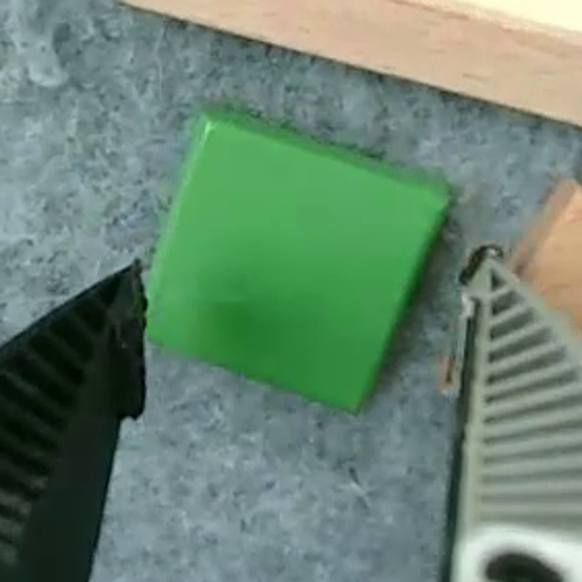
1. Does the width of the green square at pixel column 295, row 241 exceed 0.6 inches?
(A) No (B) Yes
(B)
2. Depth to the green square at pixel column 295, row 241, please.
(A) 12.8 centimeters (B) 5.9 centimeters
(A)
